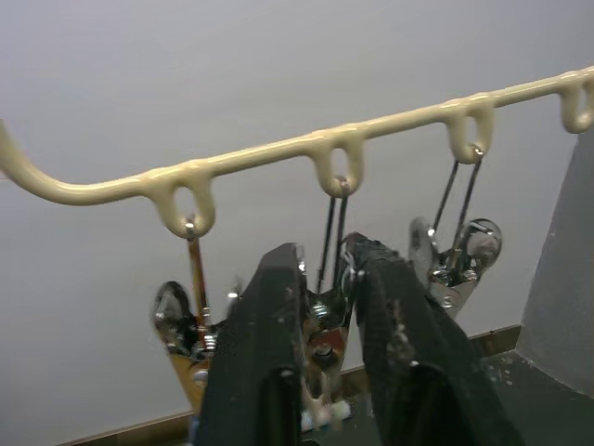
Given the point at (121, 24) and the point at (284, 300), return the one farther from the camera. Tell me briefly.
Looks like the point at (121, 24).
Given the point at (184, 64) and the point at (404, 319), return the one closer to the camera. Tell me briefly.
The point at (404, 319) is closest.
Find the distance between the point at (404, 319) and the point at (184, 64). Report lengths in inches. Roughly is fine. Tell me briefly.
About 25 inches, straight-line.
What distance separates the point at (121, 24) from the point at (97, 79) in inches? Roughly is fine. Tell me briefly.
That's roughly 4 inches.
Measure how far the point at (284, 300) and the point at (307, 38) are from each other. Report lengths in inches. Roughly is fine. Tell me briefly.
Best guess: 25 inches.
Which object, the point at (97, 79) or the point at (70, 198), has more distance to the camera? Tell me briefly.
Farther: the point at (97, 79)
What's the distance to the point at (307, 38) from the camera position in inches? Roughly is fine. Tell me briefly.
25 inches.
